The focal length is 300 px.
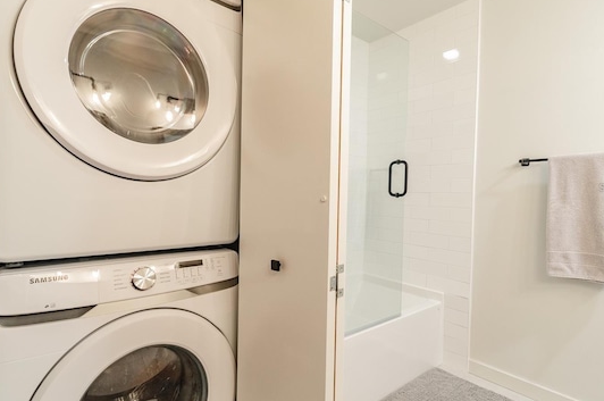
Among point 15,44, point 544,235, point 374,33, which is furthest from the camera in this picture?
point 374,33

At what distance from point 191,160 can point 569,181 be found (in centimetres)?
178

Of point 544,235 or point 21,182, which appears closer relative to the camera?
point 21,182

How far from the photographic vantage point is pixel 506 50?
1.83 meters

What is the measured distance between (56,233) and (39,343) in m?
0.25

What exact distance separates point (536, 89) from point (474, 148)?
0.42 metres

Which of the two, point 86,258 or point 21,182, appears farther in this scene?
point 86,258

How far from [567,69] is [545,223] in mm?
797

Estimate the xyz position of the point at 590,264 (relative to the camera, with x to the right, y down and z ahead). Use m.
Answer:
(1.35, 0.29, 1.55)

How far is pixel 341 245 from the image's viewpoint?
2.42 feet

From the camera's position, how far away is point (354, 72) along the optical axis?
7.02ft

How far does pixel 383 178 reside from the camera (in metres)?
2.32

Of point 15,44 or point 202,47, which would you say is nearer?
point 15,44

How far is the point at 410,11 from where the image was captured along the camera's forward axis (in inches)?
81.3

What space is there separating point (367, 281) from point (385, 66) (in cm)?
154

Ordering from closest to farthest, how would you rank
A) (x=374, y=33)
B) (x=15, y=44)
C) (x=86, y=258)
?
(x=15, y=44) → (x=86, y=258) → (x=374, y=33)

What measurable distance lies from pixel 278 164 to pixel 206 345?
595 mm

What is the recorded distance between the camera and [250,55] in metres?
0.93

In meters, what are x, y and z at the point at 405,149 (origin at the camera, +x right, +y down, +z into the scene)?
(0.76, -0.38, 2.28)

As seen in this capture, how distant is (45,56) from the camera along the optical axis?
25.2 inches

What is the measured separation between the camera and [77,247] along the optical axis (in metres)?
0.72

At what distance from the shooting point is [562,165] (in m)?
1.60

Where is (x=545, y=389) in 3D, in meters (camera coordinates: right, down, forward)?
(1.26, 0.98, 1.73)
